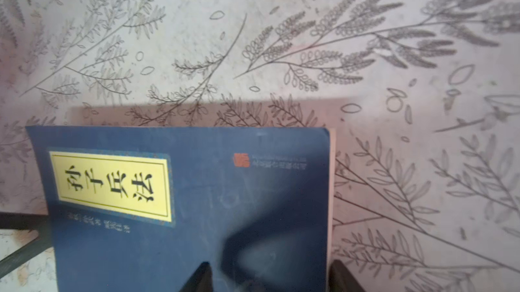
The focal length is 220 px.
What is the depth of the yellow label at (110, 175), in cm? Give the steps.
Real size ≈ 3.0 cm
Opposite edges: (108, 210), (112, 155)
Apparent size = √((112 - 108)² + (210 - 155)²) = 55 px
Depth = focal length · real size / apparent size = 220 · 3.0 / 55 = 12.0 cm
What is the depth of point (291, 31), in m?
0.103
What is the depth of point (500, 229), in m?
0.077
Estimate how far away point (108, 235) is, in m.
0.126
